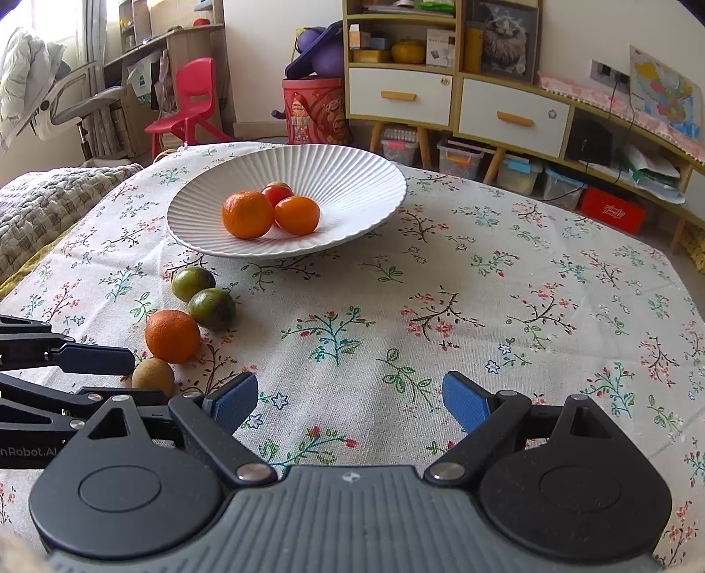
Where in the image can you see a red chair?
(190, 110)

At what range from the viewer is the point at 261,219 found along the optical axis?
0.235 meters

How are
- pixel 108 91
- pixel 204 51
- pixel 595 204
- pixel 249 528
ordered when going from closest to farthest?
pixel 249 528, pixel 595 204, pixel 108 91, pixel 204 51

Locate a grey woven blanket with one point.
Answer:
(40, 207)

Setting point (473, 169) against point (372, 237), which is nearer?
point (372, 237)

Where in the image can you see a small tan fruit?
(153, 376)

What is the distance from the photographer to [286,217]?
0.812ft

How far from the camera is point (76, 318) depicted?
0.208 meters

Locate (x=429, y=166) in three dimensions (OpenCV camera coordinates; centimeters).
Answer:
(29.1, -49.0, 111.2)

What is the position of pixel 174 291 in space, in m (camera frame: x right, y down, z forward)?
(-0.126, -0.006, 0.213)

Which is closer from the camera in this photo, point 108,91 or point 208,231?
point 208,231

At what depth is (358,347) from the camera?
19.2cm

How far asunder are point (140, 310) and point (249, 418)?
0.134m

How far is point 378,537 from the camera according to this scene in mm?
41

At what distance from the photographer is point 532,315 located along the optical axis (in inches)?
8.42

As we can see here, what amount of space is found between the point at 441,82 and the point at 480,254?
35.11 inches

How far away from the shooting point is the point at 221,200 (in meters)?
0.288

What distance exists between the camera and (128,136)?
57.81 inches

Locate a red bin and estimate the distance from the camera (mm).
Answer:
(315, 110), 1080 mm

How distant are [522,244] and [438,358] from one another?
0.168 metres

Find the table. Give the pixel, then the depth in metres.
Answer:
(529, 282), 0.239 metres

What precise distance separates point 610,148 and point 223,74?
179.2 cm

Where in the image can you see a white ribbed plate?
[361, 176]
